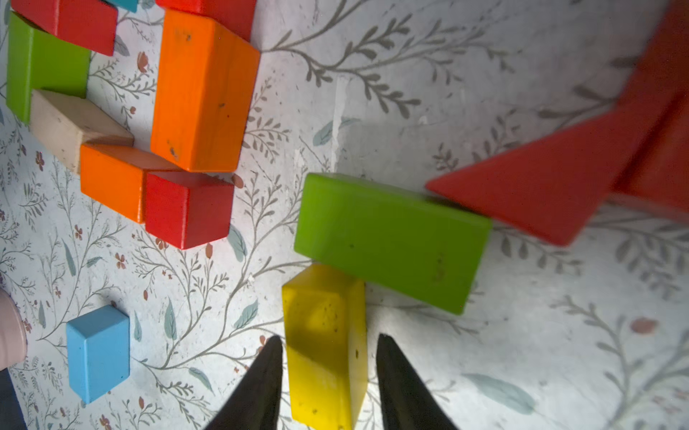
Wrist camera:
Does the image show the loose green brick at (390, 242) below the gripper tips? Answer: no
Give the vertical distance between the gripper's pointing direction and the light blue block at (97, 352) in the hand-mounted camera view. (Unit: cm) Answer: down by 8.5 cm
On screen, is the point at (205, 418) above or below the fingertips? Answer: below
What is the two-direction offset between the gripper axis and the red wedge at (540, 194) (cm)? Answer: right by 5.3 cm and up by 6.3 cm
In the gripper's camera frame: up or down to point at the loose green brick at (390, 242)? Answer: up
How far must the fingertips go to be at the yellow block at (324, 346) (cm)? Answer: roughly 0.6 cm
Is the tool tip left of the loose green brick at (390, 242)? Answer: yes
